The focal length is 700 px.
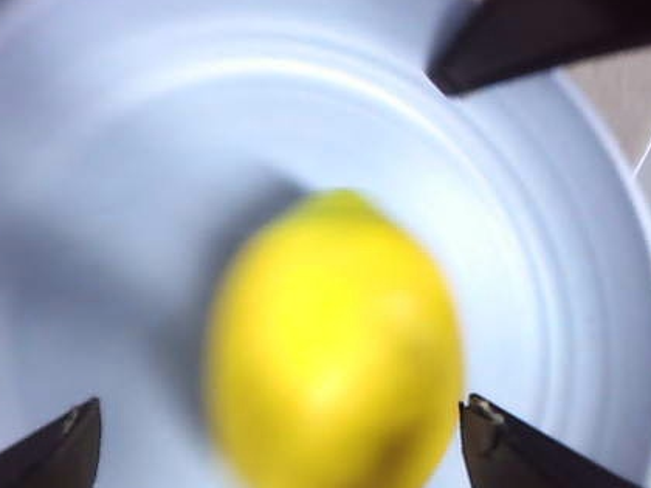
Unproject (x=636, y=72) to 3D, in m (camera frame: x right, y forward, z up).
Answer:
(0.132, 0.314, 0.073)

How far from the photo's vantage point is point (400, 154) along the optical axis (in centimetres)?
24.6

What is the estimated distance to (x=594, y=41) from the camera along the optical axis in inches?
7.38

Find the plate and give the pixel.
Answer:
(11, 216)

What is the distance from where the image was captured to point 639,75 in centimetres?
31.4

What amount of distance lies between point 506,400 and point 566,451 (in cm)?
13.3

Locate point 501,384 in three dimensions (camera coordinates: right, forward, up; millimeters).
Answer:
(58, 237, -47)

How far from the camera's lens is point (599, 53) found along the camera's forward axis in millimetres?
188

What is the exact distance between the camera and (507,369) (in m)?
0.239

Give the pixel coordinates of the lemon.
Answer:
(335,358)

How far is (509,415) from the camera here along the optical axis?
0.119m

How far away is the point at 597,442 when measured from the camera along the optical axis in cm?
24.1

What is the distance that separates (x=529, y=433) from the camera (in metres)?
0.112
